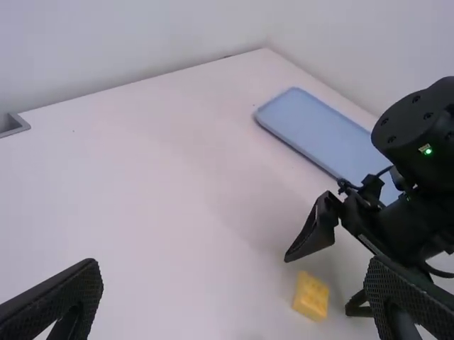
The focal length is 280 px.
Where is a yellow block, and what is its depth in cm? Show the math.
Position in the image: (313, 292)
Endpoints: (308, 317), (315, 278)
Apparent size = √((315 - 308)² + (317 - 278)²) = 40 px
Real size ≈ 4.2 cm
Distance = focal length × real size / apparent size = 280 × 4.2 / 40 = 29.4 cm
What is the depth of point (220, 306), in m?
0.28
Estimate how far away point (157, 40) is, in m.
0.49
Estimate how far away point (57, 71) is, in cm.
37.6
